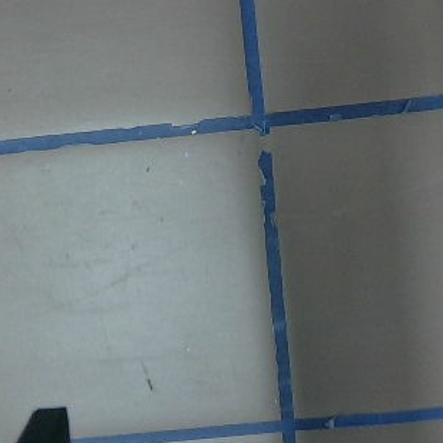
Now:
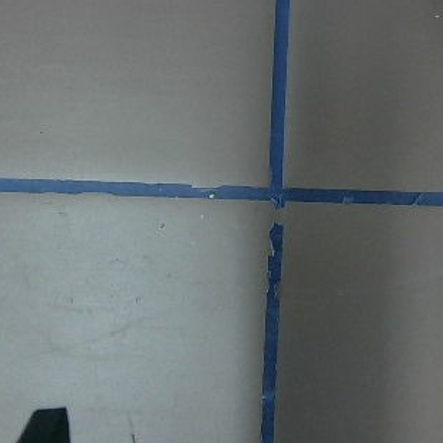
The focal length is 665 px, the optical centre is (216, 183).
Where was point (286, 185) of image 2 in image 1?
[268, 111]
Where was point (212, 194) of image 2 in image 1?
[194, 130]
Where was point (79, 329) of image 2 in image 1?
[80, 284]
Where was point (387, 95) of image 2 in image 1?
[362, 1]
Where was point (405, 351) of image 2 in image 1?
[412, 264]
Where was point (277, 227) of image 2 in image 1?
[265, 155]
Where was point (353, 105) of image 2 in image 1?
[327, 16]
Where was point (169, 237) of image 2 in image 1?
[157, 179]
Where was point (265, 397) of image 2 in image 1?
[277, 327]
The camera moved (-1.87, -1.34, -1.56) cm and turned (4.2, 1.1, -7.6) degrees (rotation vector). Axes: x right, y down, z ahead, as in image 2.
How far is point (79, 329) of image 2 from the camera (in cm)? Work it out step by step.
Match in image 1: (80, 284)
Lens distortion: small
With the camera's turn undone = (80, 284) rotated by (-4.2, -1.1, 7.6) degrees = (49, 315)
Disparity in x = 49 - 79 = -30 px
Pixels from centre = 49 - 216 = -167 px
Depth = (focal length × move right - pixels from centre × move ahead) / disparity = (665 × (-1.87) - (-167) × (-1.56)) / (-30) = (-1243.55 - 260.52) / (-30) = -1504.07 / (-30) = 50.1 cm
